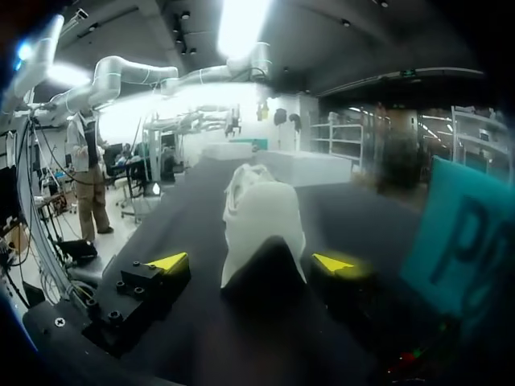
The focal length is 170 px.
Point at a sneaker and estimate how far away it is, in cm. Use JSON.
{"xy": [259, 218], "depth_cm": 13.0}
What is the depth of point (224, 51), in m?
2.918
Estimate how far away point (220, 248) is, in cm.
23.8
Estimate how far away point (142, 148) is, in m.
1.845
